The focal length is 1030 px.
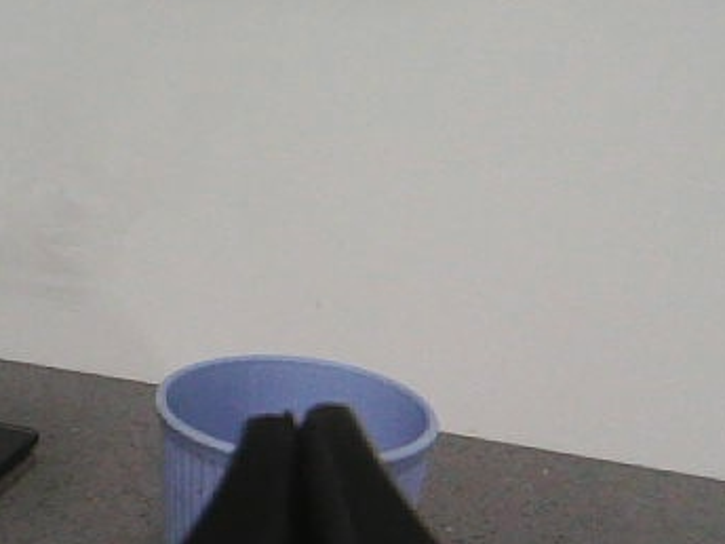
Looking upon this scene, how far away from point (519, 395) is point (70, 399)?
24.5 centimetres

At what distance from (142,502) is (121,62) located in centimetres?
24.5

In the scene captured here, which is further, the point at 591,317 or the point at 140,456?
the point at 591,317

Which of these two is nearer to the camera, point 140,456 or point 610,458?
point 140,456

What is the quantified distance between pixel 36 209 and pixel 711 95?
0.373 meters

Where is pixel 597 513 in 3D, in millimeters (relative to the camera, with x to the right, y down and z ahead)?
(111, 114, 508)

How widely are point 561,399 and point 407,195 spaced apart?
0.139 metres

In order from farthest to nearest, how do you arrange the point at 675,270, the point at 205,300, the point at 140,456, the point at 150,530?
the point at 205,300 > the point at 675,270 > the point at 140,456 > the point at 150,530

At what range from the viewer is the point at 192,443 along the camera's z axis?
272 mm

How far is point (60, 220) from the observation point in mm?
589

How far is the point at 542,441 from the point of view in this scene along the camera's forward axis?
0.580m

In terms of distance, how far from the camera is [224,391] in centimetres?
33.7

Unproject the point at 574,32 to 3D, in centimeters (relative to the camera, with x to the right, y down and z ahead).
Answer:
(10.8, -12.2, 52.7)

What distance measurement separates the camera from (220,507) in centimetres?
9.1

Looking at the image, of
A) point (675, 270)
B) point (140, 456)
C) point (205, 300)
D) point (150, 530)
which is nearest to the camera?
point (150, 530)

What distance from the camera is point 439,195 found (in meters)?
0.557

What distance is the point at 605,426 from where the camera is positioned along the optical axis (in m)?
0.573

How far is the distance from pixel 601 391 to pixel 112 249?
28.3 cm

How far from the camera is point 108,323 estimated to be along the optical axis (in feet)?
1.968

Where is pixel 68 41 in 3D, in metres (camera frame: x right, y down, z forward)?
(-0.165, -0.129, 0.566)

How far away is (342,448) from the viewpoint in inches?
4.03

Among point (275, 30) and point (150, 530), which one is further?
point (275, 30)

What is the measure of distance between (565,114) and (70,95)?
10.76 inches
